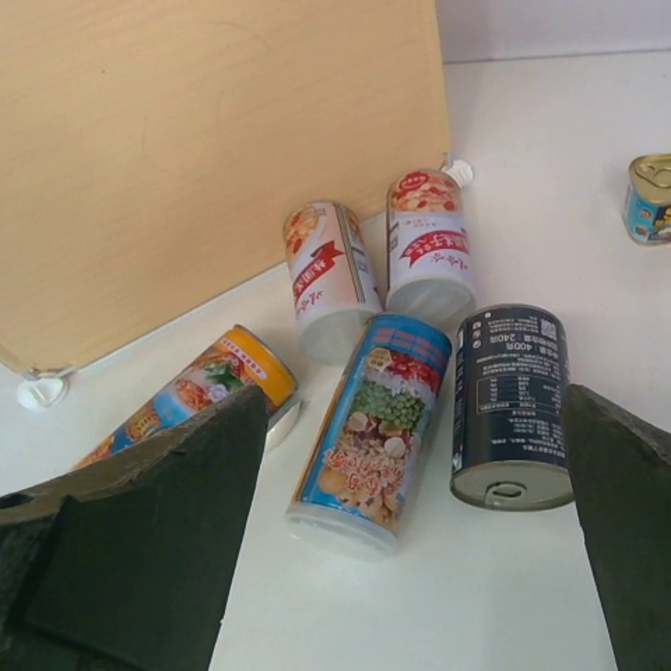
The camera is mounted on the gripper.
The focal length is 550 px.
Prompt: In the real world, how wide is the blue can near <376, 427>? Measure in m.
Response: 0.059

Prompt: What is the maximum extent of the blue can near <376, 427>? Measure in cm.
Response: 13.8

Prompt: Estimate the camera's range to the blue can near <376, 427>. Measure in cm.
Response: 31.7

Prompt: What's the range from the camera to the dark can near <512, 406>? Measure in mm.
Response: 300

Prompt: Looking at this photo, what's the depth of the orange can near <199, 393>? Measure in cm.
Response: 34.5

